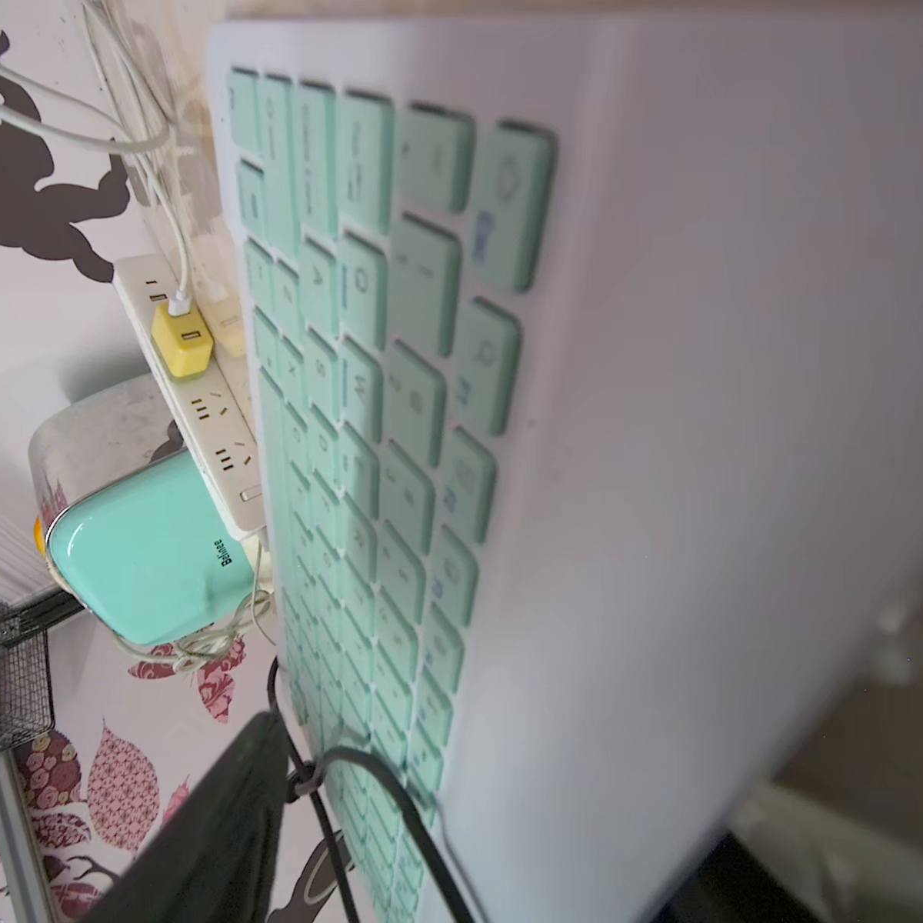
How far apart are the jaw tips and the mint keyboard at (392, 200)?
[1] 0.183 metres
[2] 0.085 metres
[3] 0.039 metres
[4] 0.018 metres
2

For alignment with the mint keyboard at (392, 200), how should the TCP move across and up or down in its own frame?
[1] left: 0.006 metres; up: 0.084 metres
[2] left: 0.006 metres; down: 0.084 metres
1

